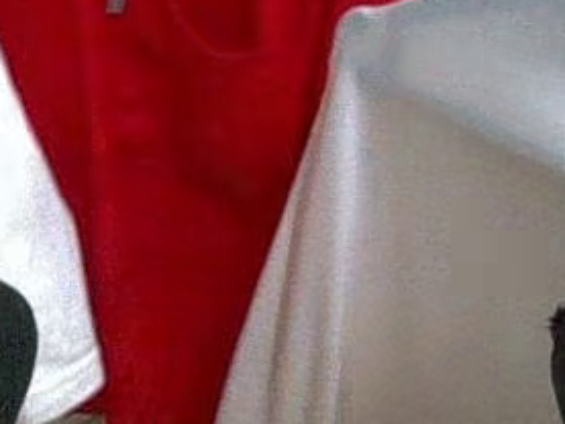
Let me know the depth of the surface at column 306, row 249. Report lengths in m. Number only. 0.39
Let me know the depth of the surface at column 121, row 70. Report lengths in m. Number only. 0.42
Let me know the depth of the surface at column 372, row 321. Report lengths in m. Number only. 0.41
Let me know the depth of the surface at column 255, row 420. Report lengths in m. Number only. 0.48
